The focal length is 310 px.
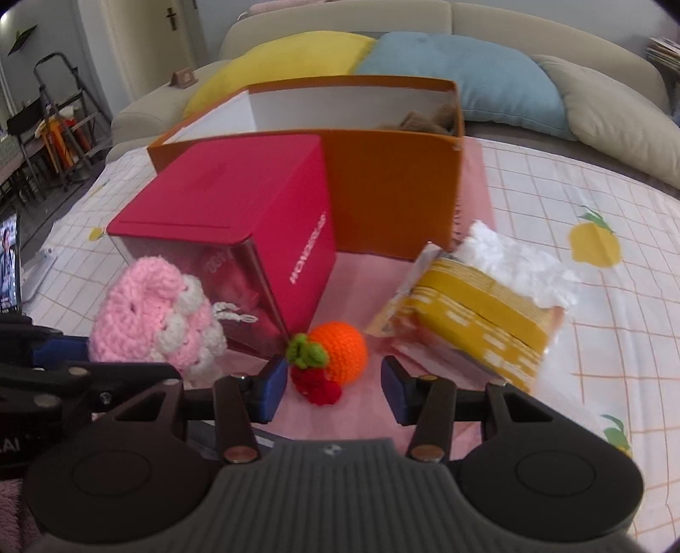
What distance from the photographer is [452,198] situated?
21.3 cm

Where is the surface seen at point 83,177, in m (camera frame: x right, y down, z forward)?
(-1.961, -0.856, 1.790)

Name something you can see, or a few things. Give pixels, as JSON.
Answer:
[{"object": "light orange knitted ball", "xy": [340, 351]}]

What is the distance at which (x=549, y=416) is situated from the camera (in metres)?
0.063

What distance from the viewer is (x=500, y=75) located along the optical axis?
0.408 m

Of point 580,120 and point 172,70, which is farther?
point 172,70

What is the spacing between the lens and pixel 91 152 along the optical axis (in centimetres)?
159.7

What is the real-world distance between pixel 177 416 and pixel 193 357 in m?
0.063

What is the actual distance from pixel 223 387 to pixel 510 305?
0.543 feet

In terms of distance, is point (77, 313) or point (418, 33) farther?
point (418, 33)

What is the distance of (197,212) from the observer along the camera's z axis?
0.157m

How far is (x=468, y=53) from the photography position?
17.91 inches

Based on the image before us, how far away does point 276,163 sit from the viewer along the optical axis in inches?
7.06

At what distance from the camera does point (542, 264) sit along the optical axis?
0.229 metres

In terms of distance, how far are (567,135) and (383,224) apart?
45.7 cm

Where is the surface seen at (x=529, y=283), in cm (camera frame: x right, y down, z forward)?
(15.0, -0.3, 21.5)

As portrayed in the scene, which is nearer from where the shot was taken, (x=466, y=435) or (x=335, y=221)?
(x=466, y=435)

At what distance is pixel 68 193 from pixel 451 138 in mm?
2616
